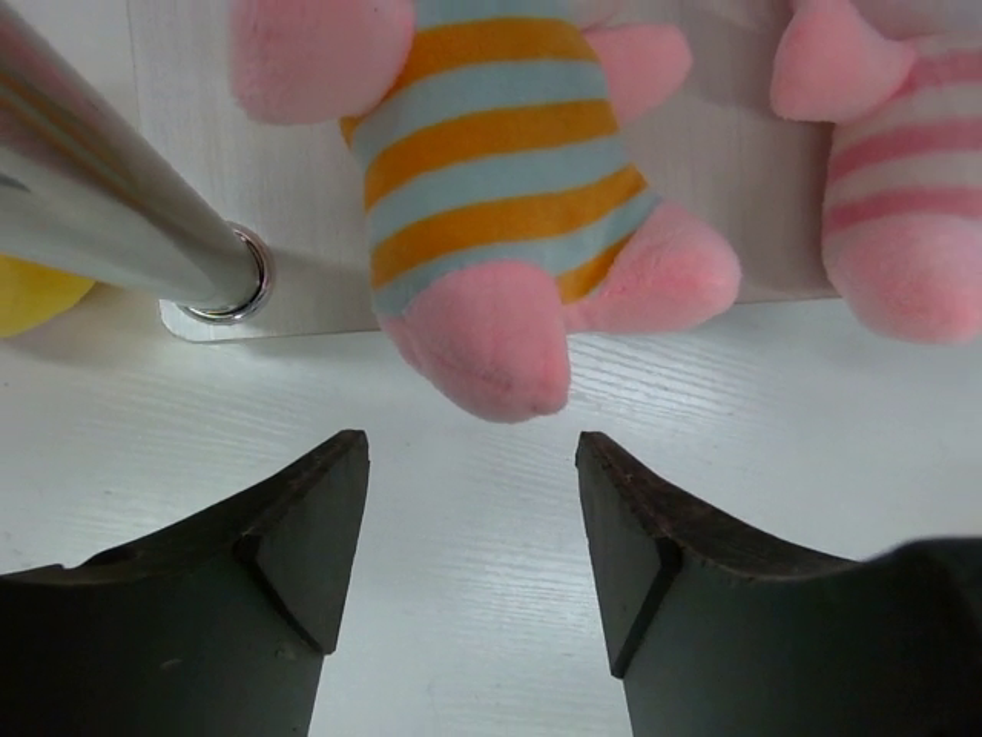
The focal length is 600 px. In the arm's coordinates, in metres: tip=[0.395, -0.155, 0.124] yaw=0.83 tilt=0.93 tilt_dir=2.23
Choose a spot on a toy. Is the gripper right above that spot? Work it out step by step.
Toy: at (519, 234)
Going straight down, the gripper lands at: (427, 421)
Gap right in the image ~ 0.006 m
Gap up in the image ~ 0.046 m
Image right, in the arm's axes = (cos(yaw), sin(yaw)) = (cos(0.83), sin(0.83)) = (0.675, 0.738)
Image up, in the arm's axes = (-sin(yaw), cos(yaw)) = (-0.738, 0.675)
Move = gap right * image right + gap up * image up = 0.006 * (0.675, 0.738) + 0.046 * (-0.738, 0.675) = (-0.030, 0.035) m
Goal = tip + move = (0.395, -0.155) + (-0.030, 0.035) = (0.365, -0.120) m
Distance to move = sqrt((-0.030)**2 + 0.035**2) = 0.046 m
Lined up (within 0.02 m)? 0.046 >= 0.02, so no
